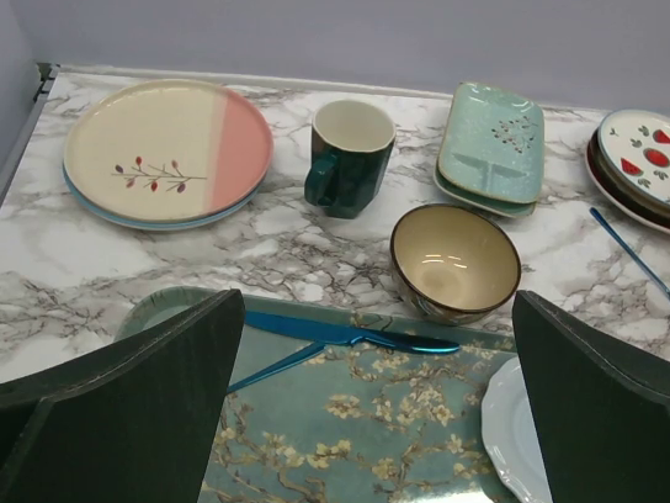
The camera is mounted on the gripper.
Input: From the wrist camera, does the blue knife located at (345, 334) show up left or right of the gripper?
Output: left
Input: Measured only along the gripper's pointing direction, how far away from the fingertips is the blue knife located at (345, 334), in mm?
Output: 140
